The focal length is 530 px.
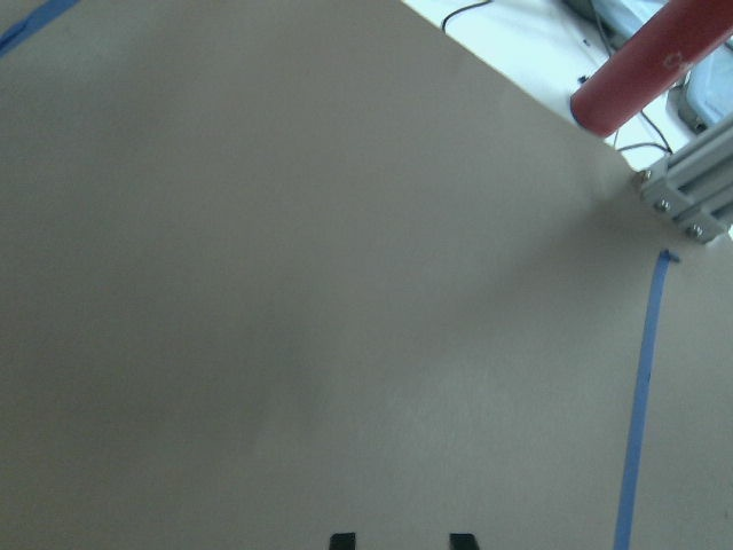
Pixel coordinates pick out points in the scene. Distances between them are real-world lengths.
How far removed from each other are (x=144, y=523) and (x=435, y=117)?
0.287m

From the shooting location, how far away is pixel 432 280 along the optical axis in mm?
302

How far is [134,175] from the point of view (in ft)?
0.849

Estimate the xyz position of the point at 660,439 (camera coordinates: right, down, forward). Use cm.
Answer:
(17.6, 9.7, 31.8)

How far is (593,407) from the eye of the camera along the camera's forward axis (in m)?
0.309

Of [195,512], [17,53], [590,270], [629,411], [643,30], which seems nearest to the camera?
[195,512]

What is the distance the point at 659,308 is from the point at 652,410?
7.8 centimetres

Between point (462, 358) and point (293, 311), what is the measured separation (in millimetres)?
95

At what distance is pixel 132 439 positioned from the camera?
0.212m

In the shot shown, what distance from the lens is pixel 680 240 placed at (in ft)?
1.335

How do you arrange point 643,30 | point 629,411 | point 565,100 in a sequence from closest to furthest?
point 629,411 < point 643,30 < point 565,100

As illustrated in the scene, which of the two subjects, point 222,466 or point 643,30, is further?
point 643,30

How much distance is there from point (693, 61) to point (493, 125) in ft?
0.884

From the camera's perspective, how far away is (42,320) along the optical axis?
8.56 inches

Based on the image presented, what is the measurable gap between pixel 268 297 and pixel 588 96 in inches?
18.94

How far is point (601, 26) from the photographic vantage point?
68.7cm

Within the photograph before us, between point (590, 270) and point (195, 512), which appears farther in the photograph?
point (590, 270)

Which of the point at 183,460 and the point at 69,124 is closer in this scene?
the point at 183,460

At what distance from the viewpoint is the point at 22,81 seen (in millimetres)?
256

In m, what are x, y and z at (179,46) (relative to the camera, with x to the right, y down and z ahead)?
(-0.106, -0.131, 0.300)

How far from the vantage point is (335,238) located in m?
0.288

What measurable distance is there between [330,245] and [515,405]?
13.2 centimetres

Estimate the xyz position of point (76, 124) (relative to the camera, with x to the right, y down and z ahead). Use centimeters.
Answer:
(-14.1, -7.5, 25.8)
